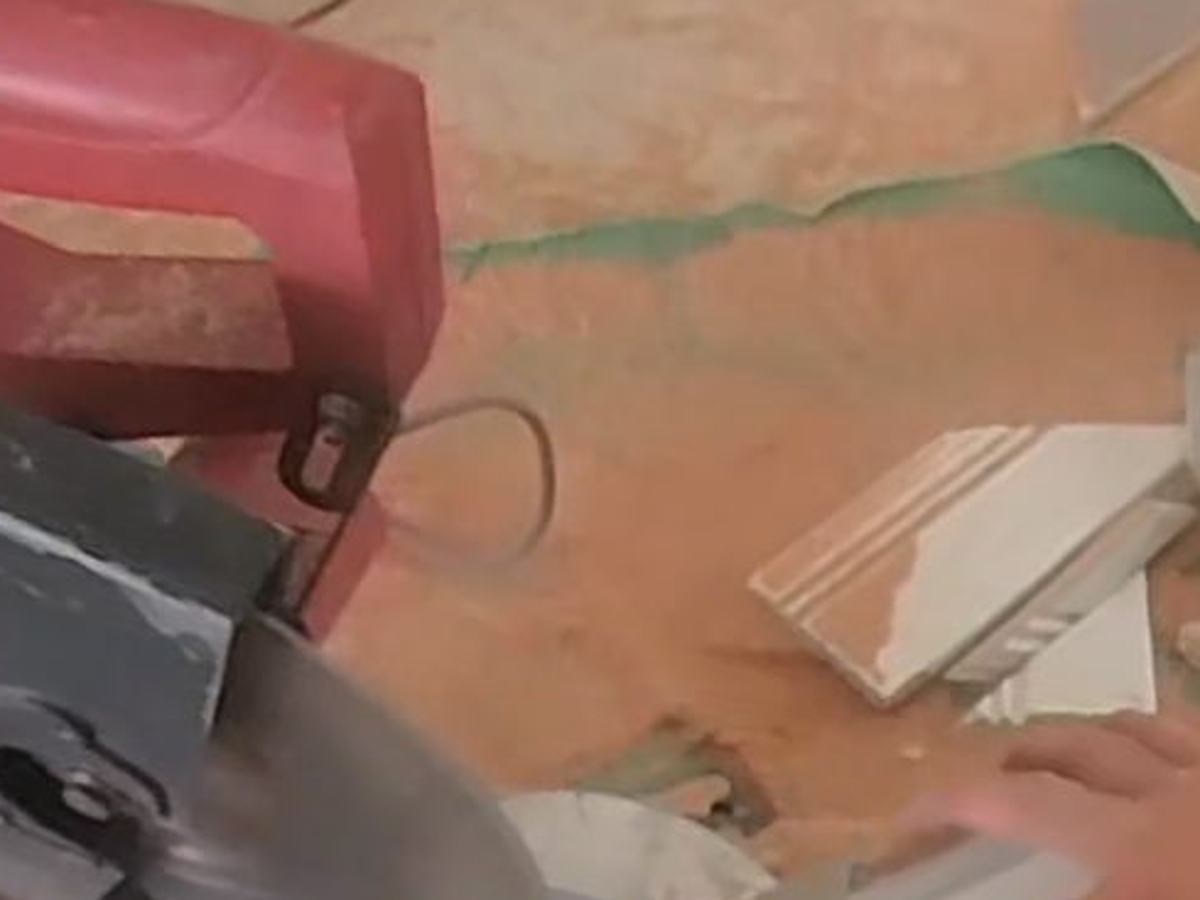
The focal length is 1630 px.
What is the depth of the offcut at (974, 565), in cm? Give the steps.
Edges: (844, 675), (1178, 424)
Actual size ≈ 20.8 cm
Apparent size = √((1178 − 844)² + (675 − 424)²) = 418 px
Depth = focal length × actual size ÷ apparent size = 1630 × 20.8 ÷ 418 = 81.1 cm
